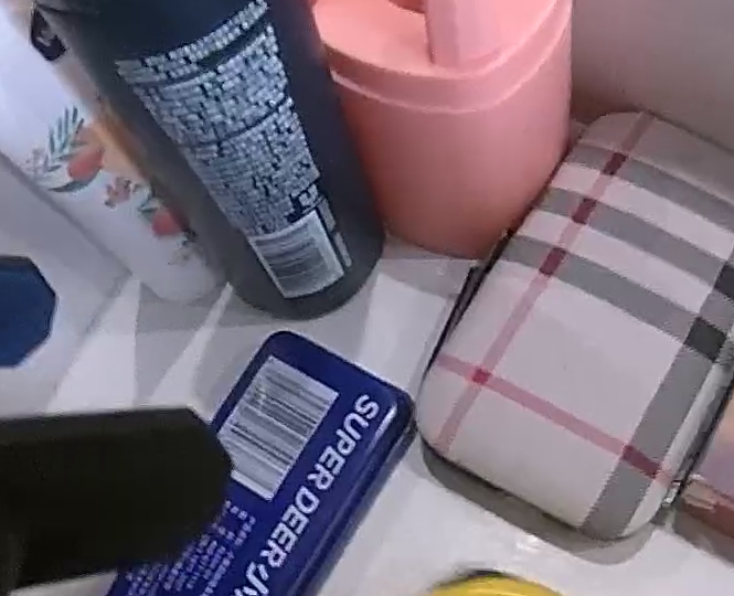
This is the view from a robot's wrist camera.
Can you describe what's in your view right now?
I see a white surface holding a dark bottle with a printed label, a pink container, a plaid case, a blue case with white lettering and a white bottle with a fruit and leaf design.
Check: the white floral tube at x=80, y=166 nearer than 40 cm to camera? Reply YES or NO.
YES
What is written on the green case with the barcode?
That case is blue, not green; it reads "SUPER DEER".
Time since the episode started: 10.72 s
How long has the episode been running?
10.72 s
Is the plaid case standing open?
No, it's closed.
